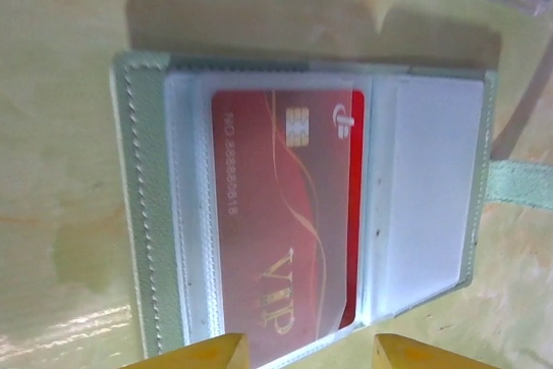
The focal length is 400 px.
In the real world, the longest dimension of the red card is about 0.085 m.
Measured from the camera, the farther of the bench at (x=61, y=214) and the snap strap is the snap strap.
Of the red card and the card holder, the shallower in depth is the red card.
